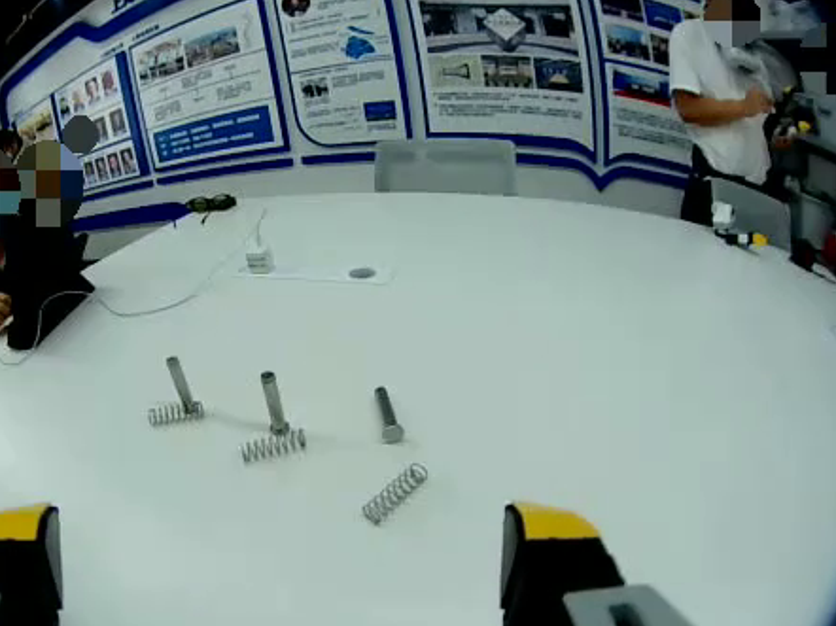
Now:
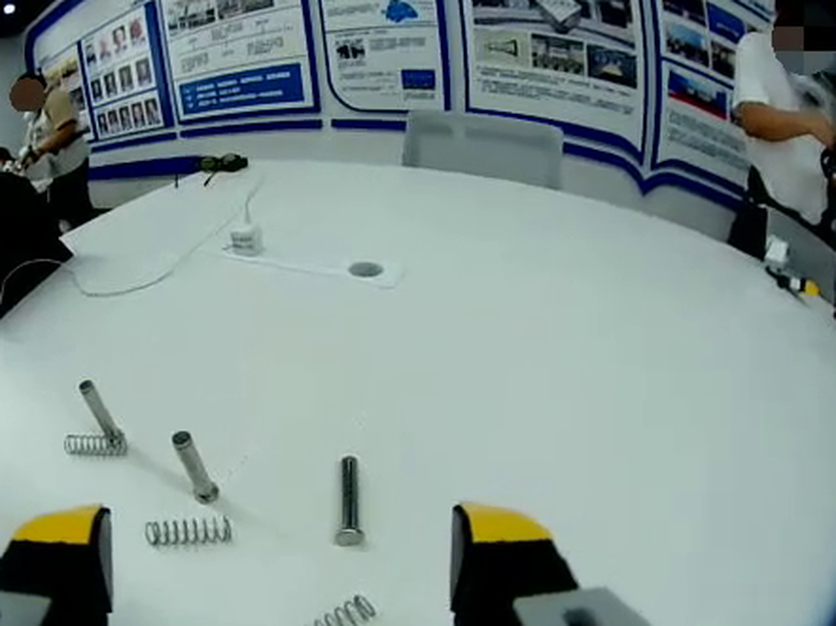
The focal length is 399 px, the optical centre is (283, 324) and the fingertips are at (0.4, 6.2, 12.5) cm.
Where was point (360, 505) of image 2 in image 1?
[394, 417]
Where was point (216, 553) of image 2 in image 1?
[295, 460]
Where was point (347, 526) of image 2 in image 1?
[389, 425]
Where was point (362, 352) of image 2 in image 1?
[373, 327]
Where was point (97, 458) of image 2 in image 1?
[178, 424]
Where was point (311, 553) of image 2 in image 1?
[365, 450]
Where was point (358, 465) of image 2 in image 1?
[388, 392]
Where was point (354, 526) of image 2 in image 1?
[395, 425]
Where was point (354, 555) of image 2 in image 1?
[398, 447]
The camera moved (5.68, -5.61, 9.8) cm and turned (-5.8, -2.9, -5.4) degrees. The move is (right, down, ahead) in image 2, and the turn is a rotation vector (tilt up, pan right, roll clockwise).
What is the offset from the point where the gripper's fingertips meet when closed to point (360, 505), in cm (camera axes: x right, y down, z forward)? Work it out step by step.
Same point in image 1: (394, 417)
Lens distortion: too large to triangulate
Estimated depth ≈ 22.2 cm
Right of the camera ≈ 4.7 cm
Down from the camera ≈ 11.1 cm
Offset = (right, down, depth) - fingertips = (4.7, 11.1, 22.2) - (0.4, 6.2, 12.5) = (4.3, 4.9, 9.7) cm
Would closing now pinch that exact spot? no
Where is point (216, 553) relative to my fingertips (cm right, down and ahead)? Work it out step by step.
Same point in image 1: (295, 460)
Lens distortion: too large to triangulate
Estimated depth ≈ 20.4 cm
Right of the camera ≈ -3.9 cm
Down from the camera ≈ 13.4 cm
Offset = (right, down, depth) - fingertips = (-3.9, 13.4, 20.4) - (0.4, 6.2, 12.5) = (-4.3, 7.2, 7.9) cm
Would closing now pinch that exact spot? no
